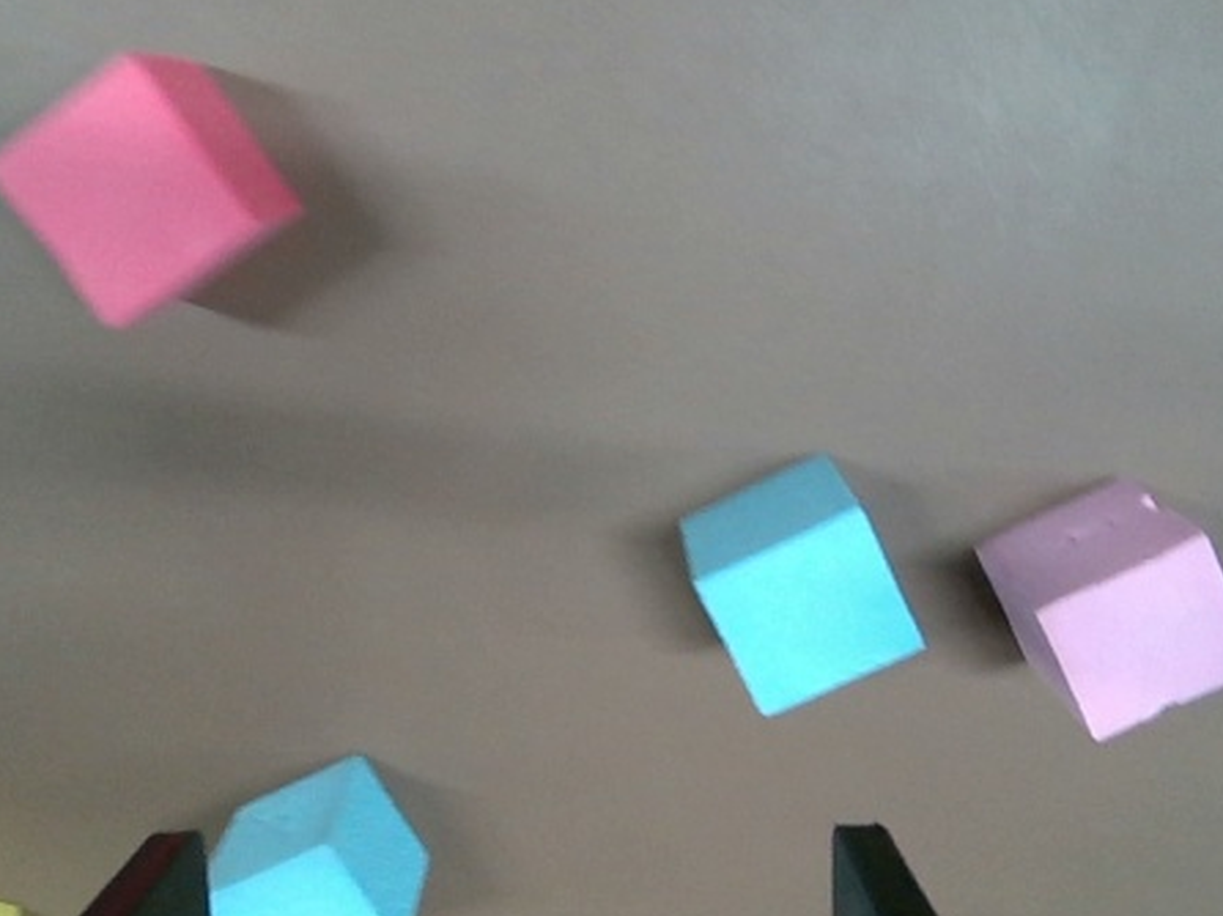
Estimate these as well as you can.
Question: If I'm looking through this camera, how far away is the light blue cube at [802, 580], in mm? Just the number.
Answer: 355

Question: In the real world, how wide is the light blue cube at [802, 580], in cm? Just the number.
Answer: 6

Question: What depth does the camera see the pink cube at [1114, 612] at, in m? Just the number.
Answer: 0.36

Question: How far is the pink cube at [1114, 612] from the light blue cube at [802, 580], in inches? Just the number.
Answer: 4

